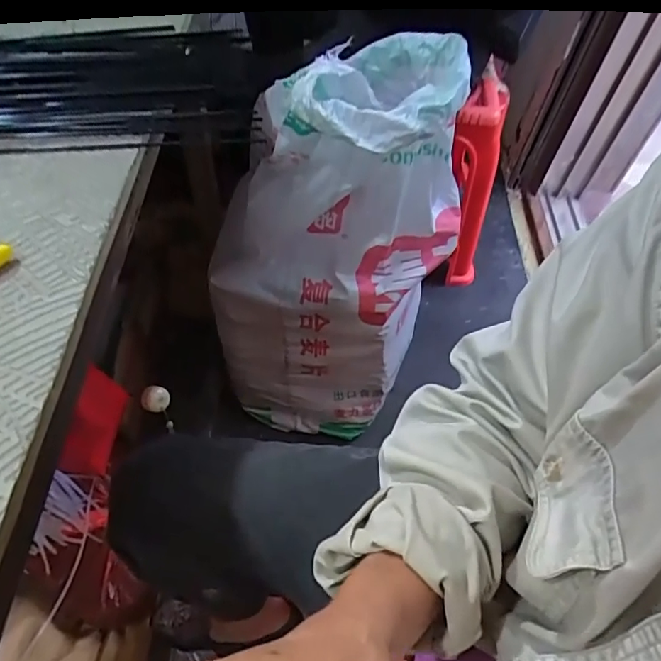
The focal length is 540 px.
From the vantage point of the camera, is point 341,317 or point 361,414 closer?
point 341,317

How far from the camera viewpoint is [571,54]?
119.3 cm

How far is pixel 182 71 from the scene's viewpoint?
0.57 m

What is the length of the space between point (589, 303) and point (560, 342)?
0.92 inches

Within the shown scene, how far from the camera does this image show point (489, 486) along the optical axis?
27.5cm

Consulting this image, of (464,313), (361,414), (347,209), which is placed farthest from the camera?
(464,313)

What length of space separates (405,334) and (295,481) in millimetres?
651

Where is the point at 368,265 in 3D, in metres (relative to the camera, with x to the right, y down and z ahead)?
(0.060, -0.102, 0.853)

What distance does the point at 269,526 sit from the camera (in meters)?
0.47

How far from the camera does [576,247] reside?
28.8cm

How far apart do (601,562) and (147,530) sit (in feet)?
1.23

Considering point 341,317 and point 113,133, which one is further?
point 341,317

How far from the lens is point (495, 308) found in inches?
57.33

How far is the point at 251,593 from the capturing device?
0.51 m

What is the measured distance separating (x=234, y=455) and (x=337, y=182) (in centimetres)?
37.5

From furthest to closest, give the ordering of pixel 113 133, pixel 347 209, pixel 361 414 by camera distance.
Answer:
pixel 361 414
pixel 347 209
pixel 113 133

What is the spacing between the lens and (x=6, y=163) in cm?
42.1

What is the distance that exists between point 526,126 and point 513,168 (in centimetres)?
12.6

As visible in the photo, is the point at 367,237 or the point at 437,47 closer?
the point at 437,47

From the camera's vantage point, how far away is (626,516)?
0.21m

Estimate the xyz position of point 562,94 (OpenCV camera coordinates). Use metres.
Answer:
(0.550, -0.559, 1.281)

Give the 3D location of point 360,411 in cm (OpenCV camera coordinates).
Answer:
(6.1, 16.5, 110.0)

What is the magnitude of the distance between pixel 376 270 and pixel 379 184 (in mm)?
162
